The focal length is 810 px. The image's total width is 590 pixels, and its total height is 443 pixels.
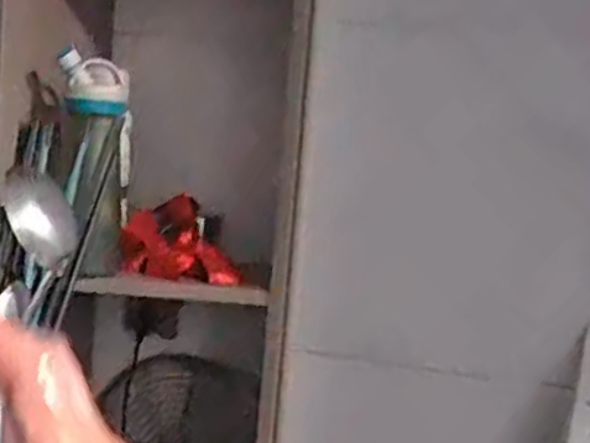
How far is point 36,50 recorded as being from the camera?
0.954 meters

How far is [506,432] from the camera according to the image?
110.7cm

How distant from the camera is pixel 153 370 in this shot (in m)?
1.217

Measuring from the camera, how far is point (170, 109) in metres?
1.371

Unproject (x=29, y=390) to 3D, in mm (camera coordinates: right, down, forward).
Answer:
(-100, 63, 299)

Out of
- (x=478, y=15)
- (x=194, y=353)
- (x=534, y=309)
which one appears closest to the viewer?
(x=478, y=15)

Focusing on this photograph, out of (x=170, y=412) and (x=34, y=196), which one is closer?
(x=34, y=196)

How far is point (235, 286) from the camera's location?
97.7cm

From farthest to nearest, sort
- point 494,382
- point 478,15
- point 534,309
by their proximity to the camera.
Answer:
1. point 494,382
2. point 534,309
3. point 478,15

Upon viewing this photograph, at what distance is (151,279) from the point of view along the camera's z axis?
997 mm

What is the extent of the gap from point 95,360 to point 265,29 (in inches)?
22.13

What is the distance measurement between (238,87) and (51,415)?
0.926m

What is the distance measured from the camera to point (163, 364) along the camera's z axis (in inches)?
47.66

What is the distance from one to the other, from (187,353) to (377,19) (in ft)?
1.932

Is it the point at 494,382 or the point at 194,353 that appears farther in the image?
the point at 194,353

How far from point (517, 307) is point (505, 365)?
130 mm

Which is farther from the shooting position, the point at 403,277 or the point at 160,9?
the point at 160,9

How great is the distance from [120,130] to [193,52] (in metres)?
0.312

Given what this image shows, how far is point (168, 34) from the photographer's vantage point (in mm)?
1296

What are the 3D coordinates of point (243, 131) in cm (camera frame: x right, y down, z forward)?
(-8.1, -13.9, 125.1)

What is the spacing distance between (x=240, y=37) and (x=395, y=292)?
16.37 inches

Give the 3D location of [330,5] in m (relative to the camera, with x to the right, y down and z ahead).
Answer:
(0.041, -0.247, 0.926)

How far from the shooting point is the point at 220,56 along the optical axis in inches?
47.01
